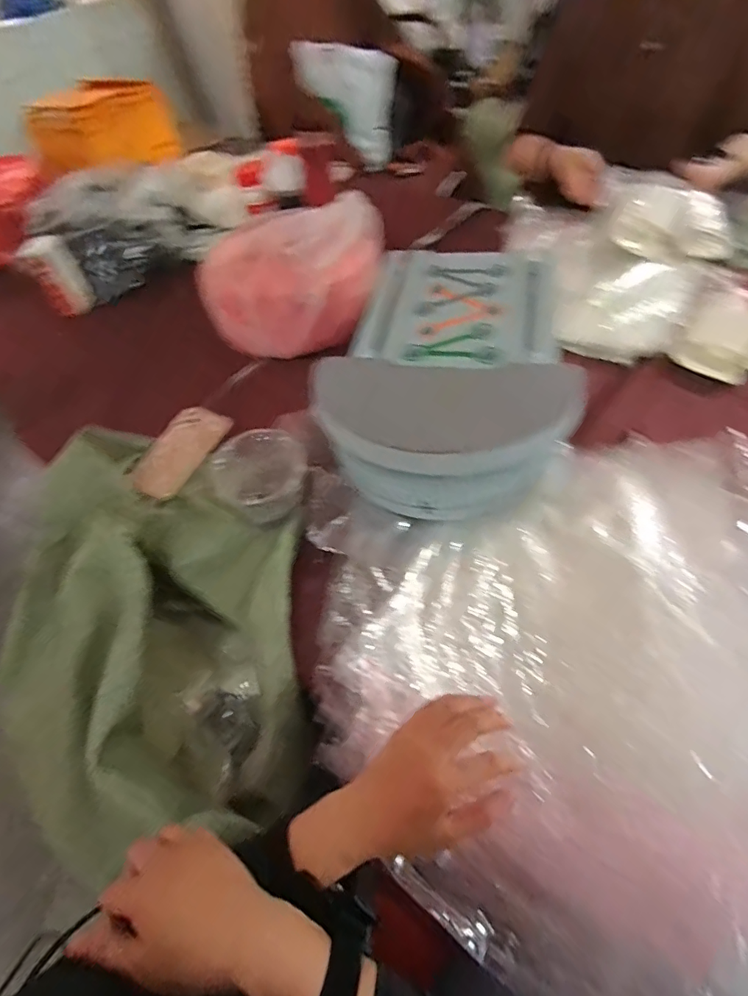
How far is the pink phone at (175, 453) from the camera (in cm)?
73.9
